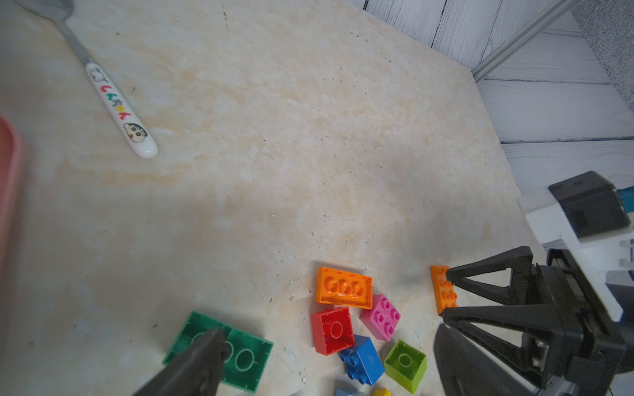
Horizontally, the orange brick at x=344, y=287 is offset from the gripper to the right.
Getting the TCP in line with the green brick at x=406, y=360 takes 8.4 centimeters to the right and 14.5 centimeters down.
Expressed in the hand's own frame, the displacement to the blue brick at x=364, y=366 is 3.4 centimeters to the right, 11.2 centimeters down and 5.2 centimeters forward.
